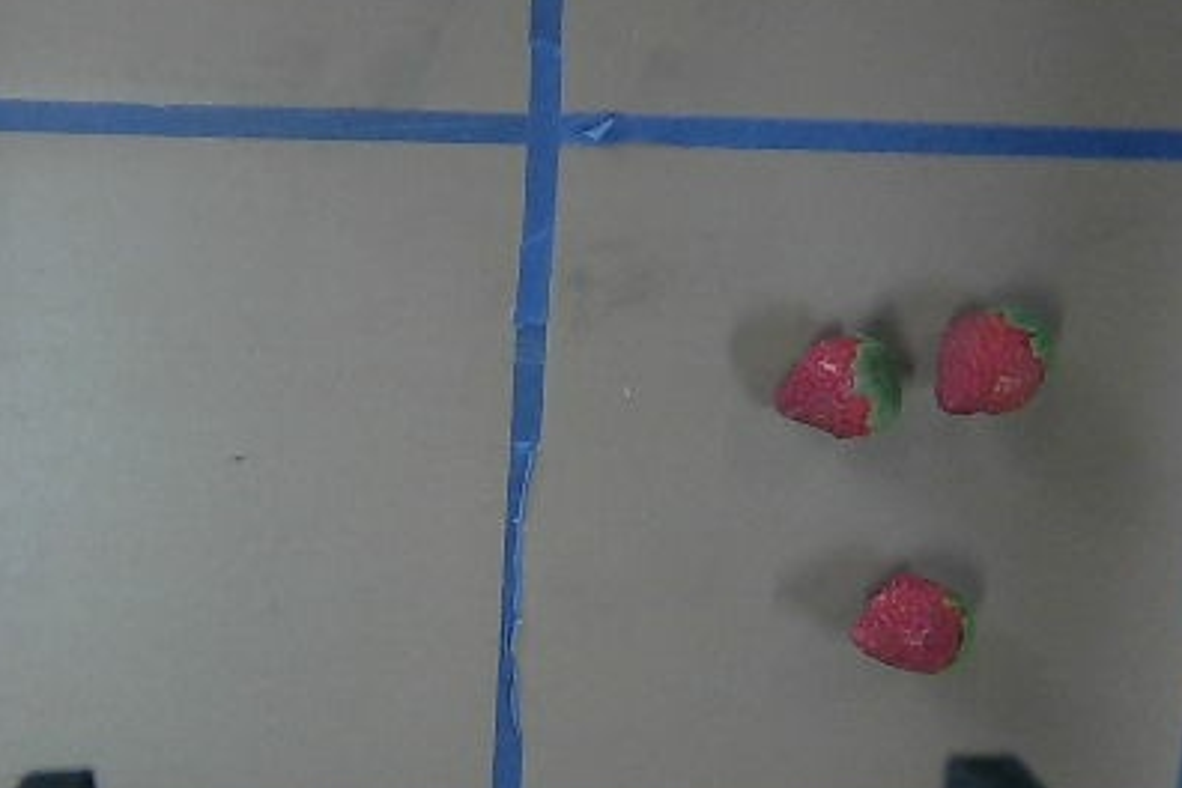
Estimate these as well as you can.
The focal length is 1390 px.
Measured across, the strawberry at <917, 628> comes to 3.0cm.
The strawberry at <917, 628> has a depth from the camera of 43.1cm.
